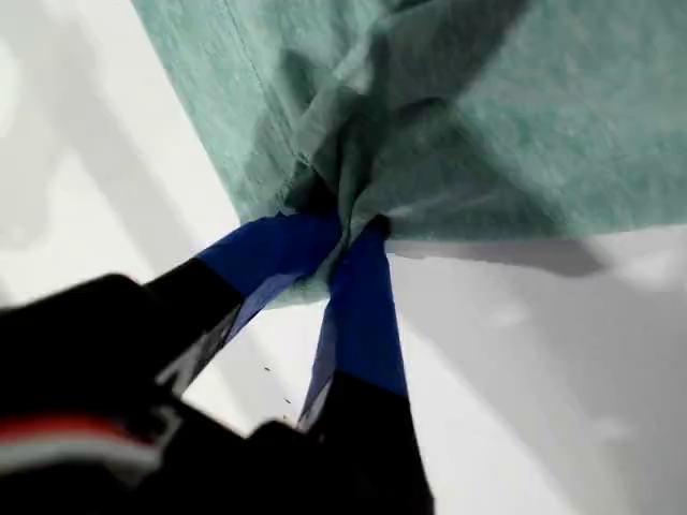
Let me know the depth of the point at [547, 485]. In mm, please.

157 millimeters

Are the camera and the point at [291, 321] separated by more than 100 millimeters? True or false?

True

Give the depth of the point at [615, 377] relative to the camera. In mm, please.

129 millimeters

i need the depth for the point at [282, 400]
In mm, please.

208 millimeters

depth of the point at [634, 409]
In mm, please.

131 millimeters

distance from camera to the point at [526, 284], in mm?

130 millimeters

